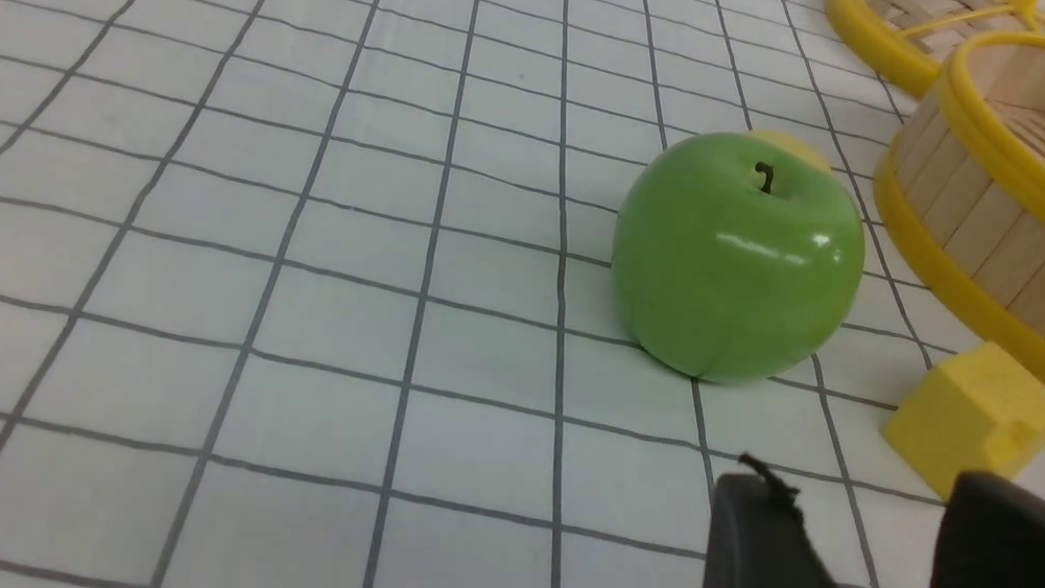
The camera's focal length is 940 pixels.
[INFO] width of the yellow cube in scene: 5.0 cm.
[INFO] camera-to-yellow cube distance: 30.4 cm.
